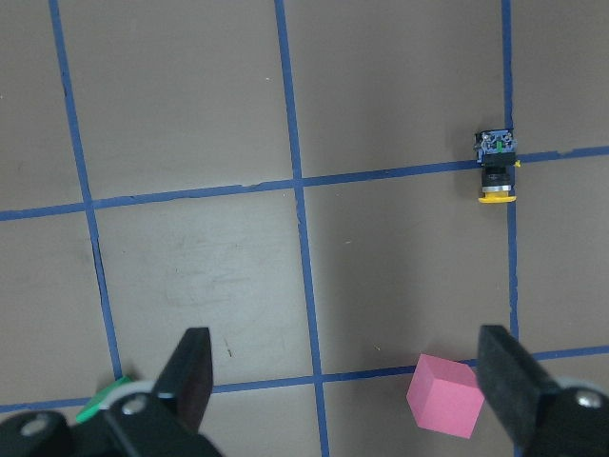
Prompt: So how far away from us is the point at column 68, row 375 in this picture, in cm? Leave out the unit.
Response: 53.5

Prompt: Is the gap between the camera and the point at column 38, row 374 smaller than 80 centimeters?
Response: Yes.

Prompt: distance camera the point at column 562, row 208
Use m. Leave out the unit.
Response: 0.507

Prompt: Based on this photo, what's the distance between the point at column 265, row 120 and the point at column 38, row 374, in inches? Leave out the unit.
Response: 16.1

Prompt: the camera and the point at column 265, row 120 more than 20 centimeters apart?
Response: Yes.

